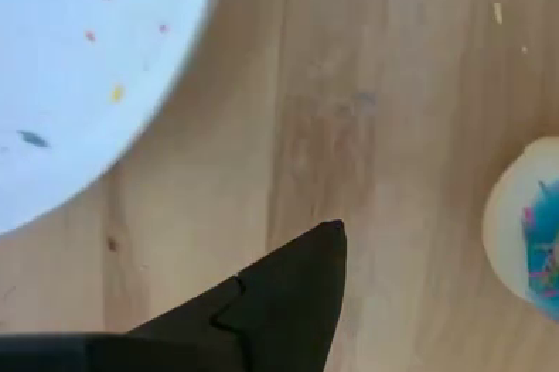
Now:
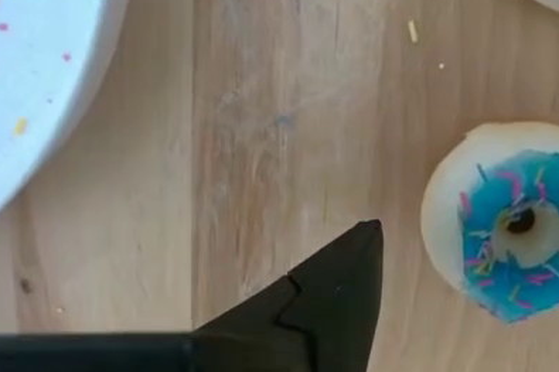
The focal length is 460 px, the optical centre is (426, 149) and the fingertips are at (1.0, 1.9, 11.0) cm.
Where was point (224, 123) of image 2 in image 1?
[307, 96]
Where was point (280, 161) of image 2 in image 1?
[358, 138]
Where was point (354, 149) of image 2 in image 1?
[432, 126]
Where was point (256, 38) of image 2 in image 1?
[344, 14]
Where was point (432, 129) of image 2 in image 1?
[510, 116]
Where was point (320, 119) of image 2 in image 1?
[401, 95]
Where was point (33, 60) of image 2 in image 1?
[134, 28]
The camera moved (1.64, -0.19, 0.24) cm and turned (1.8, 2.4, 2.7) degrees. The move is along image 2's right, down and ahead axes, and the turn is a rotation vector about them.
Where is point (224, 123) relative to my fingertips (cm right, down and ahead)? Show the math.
Match in image 1: (307, 96)
Lens distortion: small
Corrected for the turn = (307, 96) rotated by (-1.8, -2.4, -2.7) degrees = (285, 116)
Shift in x = 285 - 224 = 61 px
Pixels from centre = 285 - 426 = -141 px
Depth = (focal length * move right - pixels from centre * move ahead) / shift = (460 * 1.64 - (-141) * 0.24) / 61 = (754.4 - (-33.84)) / 61 = 788.24 / 61 = 12.9 cm
Right of the camera = (x - centre x) * depth / focal length = (224 - 426) * 12.9 / 460 = -5.7 cm
Down from the camera = (y - centre y) * depth / focal length = (123 - 149) * 12.9 / 460 = -0.7 cm
Offset = (right, down, depth) - fingertips = (-5.7, -0.7, 12.9) - (1.0, 1.9, 11.0) = (-6.7, -2.6, 1.9) cm
Is that point where the fingertips would close? no
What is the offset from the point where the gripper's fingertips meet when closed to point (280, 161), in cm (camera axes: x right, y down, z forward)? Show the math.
Match in image 1: (358, 138)
Lens distortion: small
Corrected for the turn = (358, 138) rotated by (-1.8, -2.4, -2.7) degrees = (338, 156)
Shift in x = 338 - 280 = 58 px
Pixels from centre = 338 - 426 = -88 px
Depth = (focal length * move right - pixels from centre * move ahead) / shift = (460 * 1.64 - (-88) * 0.24) / 58 = (754.4 - (-21.12)) / 58 = 775.52 / 58 = 13.4 cm
Right of the camera = (x - centre x) * depth / focal length = (280 - 426) * 13.4 / 460 = -4.3 cm
Down from the camera = (y - centre y) * depth / focal length = (161 - 149) * 13.4 / 460 = 0.3 cm
Offset = (right, down, depth) - fingertips = (-4.3, 0.3, 13.4) - (1.0, 1.9, 11.0) = (-5.3, -1.6, 2.4) cm
Is that point where the fingertips would close? no
